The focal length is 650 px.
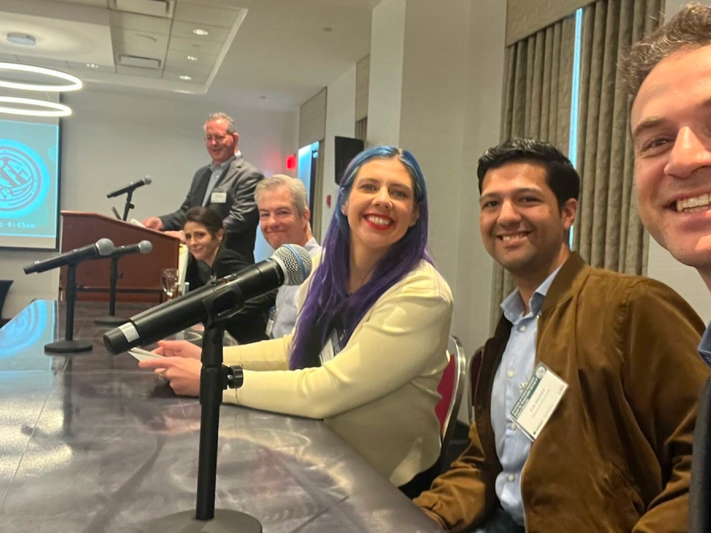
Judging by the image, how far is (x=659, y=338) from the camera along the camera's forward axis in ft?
3.81

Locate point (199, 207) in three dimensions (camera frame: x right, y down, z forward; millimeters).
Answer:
(-968, -370, 4045)

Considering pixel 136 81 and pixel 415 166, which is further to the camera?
pixel 136 81

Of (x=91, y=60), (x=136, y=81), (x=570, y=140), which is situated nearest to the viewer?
(x=570, y=140)

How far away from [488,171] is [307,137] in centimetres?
716

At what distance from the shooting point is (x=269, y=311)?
297 cm

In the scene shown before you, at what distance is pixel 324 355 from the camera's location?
1765 mm

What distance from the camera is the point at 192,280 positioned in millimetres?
3818

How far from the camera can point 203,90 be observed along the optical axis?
8355mm

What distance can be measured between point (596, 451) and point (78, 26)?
5.80 m

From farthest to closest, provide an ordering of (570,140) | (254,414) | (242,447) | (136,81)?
1. (136,81)
2. (570,140)
3. (254,414)
4. (242,447)

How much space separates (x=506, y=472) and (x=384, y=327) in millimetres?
414

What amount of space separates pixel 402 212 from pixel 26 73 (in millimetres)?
6995

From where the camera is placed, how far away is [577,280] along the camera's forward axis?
4.51 feet

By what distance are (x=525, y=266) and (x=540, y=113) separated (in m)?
2.70

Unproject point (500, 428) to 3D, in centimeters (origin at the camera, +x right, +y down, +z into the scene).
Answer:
(33, 37, 146)

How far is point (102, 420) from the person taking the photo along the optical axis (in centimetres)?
133

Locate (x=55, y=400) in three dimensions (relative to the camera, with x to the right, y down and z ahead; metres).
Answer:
(-0.67, 0.30, 1.46)

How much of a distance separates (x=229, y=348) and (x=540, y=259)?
3.30ft

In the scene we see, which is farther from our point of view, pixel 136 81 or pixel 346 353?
pixel 136 81

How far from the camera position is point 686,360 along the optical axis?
1129 mm

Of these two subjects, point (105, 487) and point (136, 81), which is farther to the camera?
point (136, 81)

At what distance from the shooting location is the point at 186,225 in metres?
3.58
